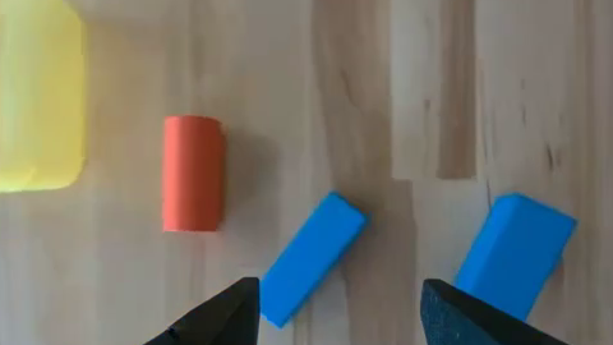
Assuming the blue block at (335,224) stays put, should the red-orange cylinder at (196,139) be carried down or up in the picture to reach it?
down

Does the red-orange cylinder at (196,139) measure more than 2 in in width? (yes/no)
no

in this photo, which way does the red-orange cylinder at (196,139) have to slide to end up at the blue block at (335,224): right or left?
right

